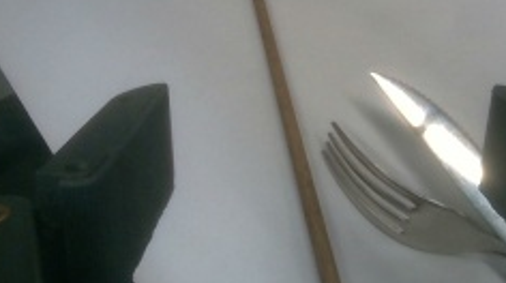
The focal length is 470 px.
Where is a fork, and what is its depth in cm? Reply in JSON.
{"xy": [427, 226], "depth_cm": 16.2}
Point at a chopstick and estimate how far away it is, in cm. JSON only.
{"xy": [286, 116], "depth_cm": 19.1}
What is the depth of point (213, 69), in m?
0.210
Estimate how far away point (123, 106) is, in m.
0.087
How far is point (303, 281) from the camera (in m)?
0.158
